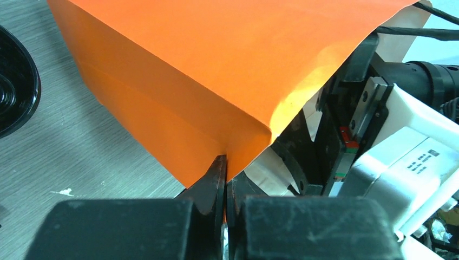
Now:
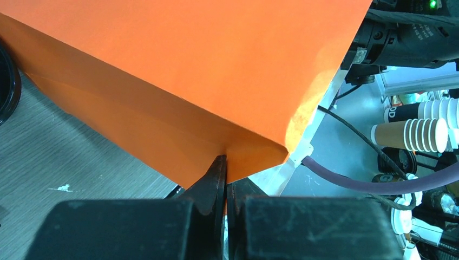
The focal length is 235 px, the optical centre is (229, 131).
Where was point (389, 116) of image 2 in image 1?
hidden
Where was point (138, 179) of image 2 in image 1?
[138, 187]
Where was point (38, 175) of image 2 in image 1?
[42, 177]
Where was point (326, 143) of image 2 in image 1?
hidden
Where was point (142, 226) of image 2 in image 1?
on the gripper
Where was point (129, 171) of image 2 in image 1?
[130, 179]
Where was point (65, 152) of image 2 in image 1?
[71, 156]
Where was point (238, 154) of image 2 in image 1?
moved
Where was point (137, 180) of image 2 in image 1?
[137, 188]
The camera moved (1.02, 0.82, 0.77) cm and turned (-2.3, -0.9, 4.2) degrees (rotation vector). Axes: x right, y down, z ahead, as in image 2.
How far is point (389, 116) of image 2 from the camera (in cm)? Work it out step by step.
Same point in image 1: hidden, so can't triangulate
Depth ≈ 74.2 cm
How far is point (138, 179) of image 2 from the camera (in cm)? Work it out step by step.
Same point in image 1: (138, 187)
Lens distortion: small
With the camera's turn undone = (138, 187) rotated by (2.3, 0.9, -4.2) degrees = (147, 183)
Parallax in x = 147 - 138 = 9 px, too small to triangulate
Depth ≈ 31.8 cm
